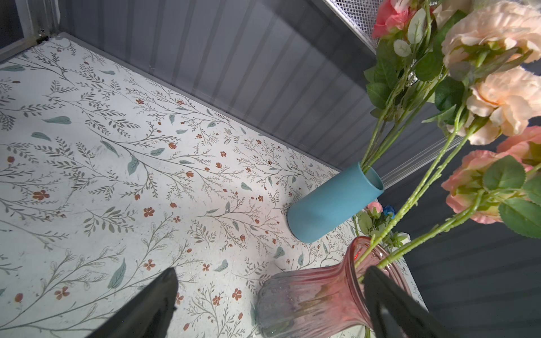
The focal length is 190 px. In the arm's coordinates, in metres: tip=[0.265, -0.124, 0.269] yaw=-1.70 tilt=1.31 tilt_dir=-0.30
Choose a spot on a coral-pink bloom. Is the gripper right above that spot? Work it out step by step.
Coral-pink bloom: pixel (399, 18)
Spot straight below the gripper: (165, 335)
Gap right in the image ≈ 0.144 m
Gap up in the image ≈ 0.336 m
Image right, in the arm's axes = (cos(yaw), sin(yaw)) = (cos(-1.70), sin(-1.70)) = (-0.129, -0.992)
Image up, in the arm's axes = (-sin(yaw), cos(yaw)) = (0.992, -0.129)
Move = gap right × image right + gap up × image up = 0.144 × (-0.129, -0.992) + 0.336 × (0.992, -0.129) = (0.315, -0.186) m
Goal = tip + move = (0.265, -0.124) + (0.315, -0.186) = (0.580, -0.310) m
Length of the move = √(0.315² + (-0.186)²) = 0.366 m
Lined up (within 0.02 m)? 0.366 ≥ 0.02, so no
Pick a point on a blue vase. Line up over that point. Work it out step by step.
Blue vase: pixel (341, 197)
Spot straight below the gripper: (165, 335)
Gap right in the image ≈ 0.223 m
Gap up in the image ≈ 0.194 m
Image right, in the arm's axes = (cos(yaw), sin(yaw)) = (cos(-1.70), sin(-1.70)) = (-0.129, -0.992)
Image up, in the arm's axes = (-sin(yaw), cos(yaw)) = (0.992, -0.129)
Move = gap right × image right + gap up × image up = 0.223 × (-0.129, -0.992) + 0.194 × (0.992, -0.129) = (0.164, -0.246) m
Goal = tip + move = (0.265, -0.124) + (0.164, -0.246) = (0.429, -0.370) m
Length of the move = √(0.164² + (-0.246)²) = 0.296 m
Already lined up (within 0.02 m)? 0.296 ≥ 0.02, so no
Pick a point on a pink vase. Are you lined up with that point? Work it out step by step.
Pink vase: pixel (310, 303)
Spot straight below the gripper: (165, 335)
Gap right in the image ≈ 0.147 m
Gap up in the image ≈ 0.028 m
Image right, in the arm's axes = (cos(yaw), sin(yaw)) = (cos(-1.70), sin(-1.70)) = (-0.129, -0.992)
Image up, in the arm's axes = (-sin(yaw), cos(yaw)) = (0.992, -0.129)
Move = gap right × image right + gap up × image up = 0.147 × (-0.129, -0.992) + 0.028 × (0.992, -0.129) = (0.009, -0.149) m
Goal = tip + move = (0.265, -0.124) + (0.009, -0.149) = (0.274, -0.273) m
Length of the move = √(0.009² + (-0.149)²) = 0.149 m
Lined up (within 0.02 m)? 0.149 ≥ 0.02, so no
